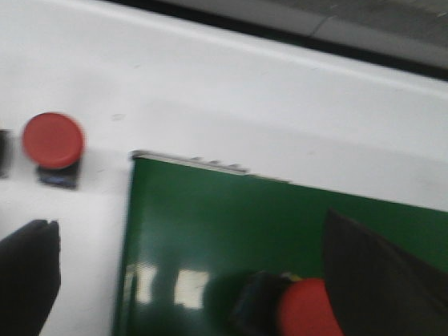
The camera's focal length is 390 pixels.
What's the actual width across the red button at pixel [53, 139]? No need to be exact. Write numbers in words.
four centimetres
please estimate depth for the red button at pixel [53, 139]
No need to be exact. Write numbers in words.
twenty-five centimetres
